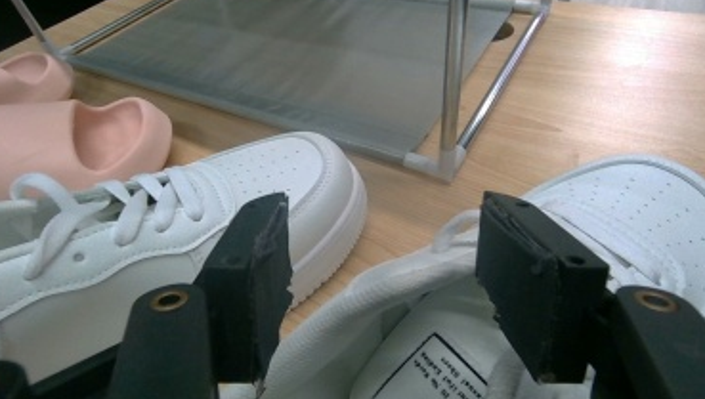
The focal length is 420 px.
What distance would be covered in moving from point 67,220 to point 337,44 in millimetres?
323

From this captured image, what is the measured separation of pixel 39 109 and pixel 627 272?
1.166 feet

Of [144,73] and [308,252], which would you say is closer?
[308,252]

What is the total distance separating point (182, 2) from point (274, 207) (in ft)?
1.859

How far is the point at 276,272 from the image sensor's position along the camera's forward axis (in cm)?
8.7

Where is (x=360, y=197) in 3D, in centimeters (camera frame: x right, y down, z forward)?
(0.4, -0.1, 23.8)

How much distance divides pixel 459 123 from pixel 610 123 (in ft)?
0.351

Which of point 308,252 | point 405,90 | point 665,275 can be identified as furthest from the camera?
point 405,90

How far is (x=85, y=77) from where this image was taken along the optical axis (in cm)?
44.8

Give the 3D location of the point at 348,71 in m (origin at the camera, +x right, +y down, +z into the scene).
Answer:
(-0.004, -0.119, 0.384)

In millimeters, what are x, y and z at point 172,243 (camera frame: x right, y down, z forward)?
(-77, 19, 177)

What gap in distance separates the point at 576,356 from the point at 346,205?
163 millimetres

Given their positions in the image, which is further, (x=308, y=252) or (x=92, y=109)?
(x=92, y=109)

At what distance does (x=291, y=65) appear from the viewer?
0.405 metres

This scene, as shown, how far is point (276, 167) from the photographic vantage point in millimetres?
222

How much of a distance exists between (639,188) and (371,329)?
134mm

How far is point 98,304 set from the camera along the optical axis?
0.527ft

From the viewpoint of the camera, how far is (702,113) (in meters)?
0.297

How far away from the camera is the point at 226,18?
50.0cm

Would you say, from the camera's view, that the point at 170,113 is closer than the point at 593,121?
No

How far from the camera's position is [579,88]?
1.087ft

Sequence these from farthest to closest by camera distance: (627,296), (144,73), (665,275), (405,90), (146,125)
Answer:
(144,73)
(405,90)
(146,125)
(665,275)
(627,296)

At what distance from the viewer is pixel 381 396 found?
0.142 m
